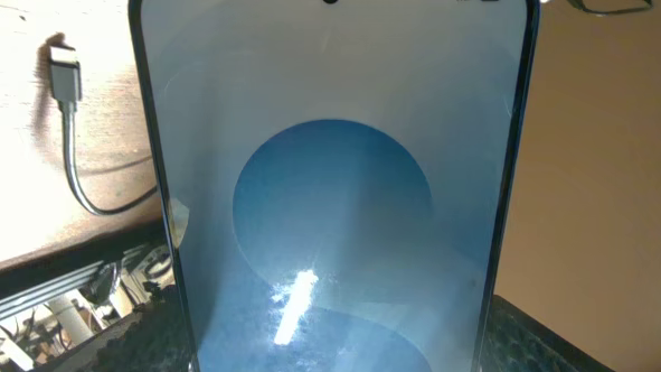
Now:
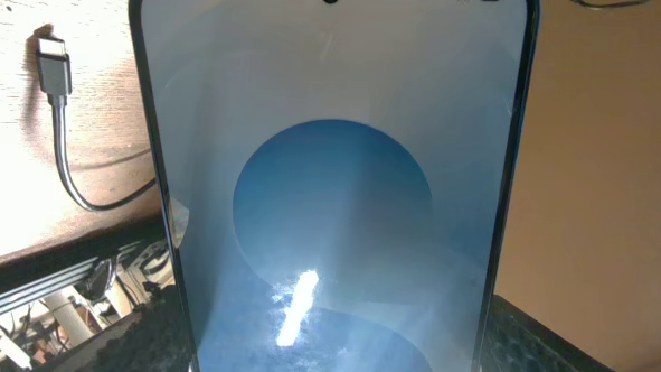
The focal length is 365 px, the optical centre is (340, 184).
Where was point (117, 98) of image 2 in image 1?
[125, 103]
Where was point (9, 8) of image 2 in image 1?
[22, 17]
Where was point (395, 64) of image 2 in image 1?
[402, 75]
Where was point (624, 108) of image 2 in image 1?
[628, 113]
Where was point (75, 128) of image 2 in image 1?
[84, 134]
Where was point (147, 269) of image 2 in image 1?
[151, 273]
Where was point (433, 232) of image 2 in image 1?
[439, 240]
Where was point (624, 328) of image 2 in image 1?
[630, 336]
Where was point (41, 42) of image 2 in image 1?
[53, 49]
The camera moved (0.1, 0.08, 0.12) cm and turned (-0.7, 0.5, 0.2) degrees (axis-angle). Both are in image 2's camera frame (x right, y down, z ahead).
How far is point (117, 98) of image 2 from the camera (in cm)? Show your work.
Same point in image 1: (125, 103)
Lens distortion: small
Without the rotation = (125, 103) rotated by (0.7, -0.5, -0.2) degrees = (120, 99)
Disparity in x = 120 - 117 = 3 px, too small to triangulate
Depth ≈ 19.8 cm
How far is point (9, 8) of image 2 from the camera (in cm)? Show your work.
Same point in image 1: (22, 17)
Lens distortion: small
Without the rotation = (22, 17) rotated by (0.7, -0.5, -0.2) degrees = (14, 11)
Disparity in x = 14 - 9 = 5 px, too small to triangulate
Depth ≈ 12.5 cm
